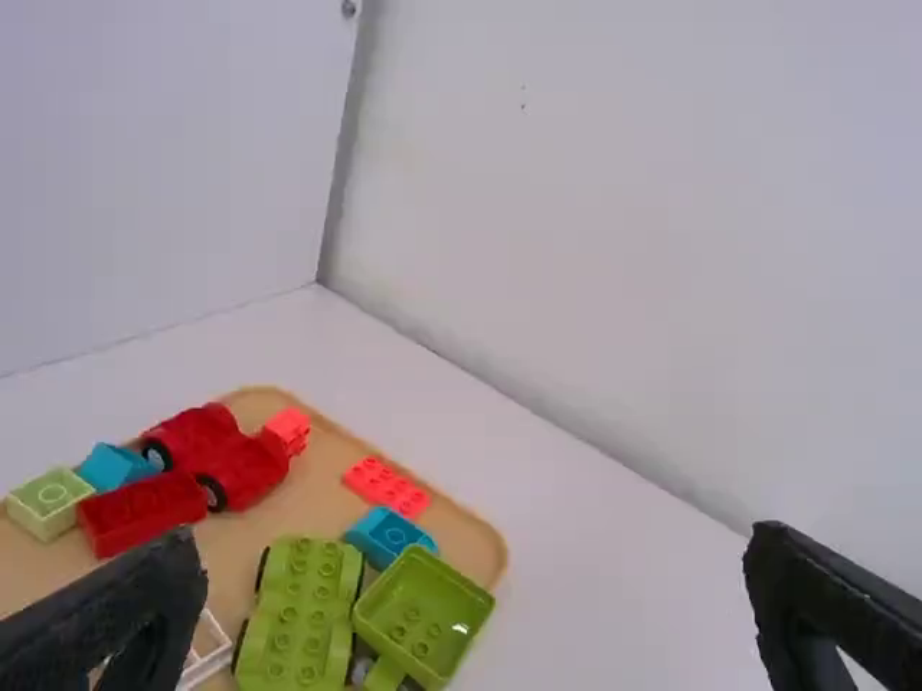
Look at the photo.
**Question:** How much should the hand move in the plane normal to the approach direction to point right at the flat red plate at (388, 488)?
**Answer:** Left by 6.7 centimetres / down by 21.6 centimetres.

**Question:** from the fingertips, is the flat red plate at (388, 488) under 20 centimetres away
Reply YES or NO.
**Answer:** NO.

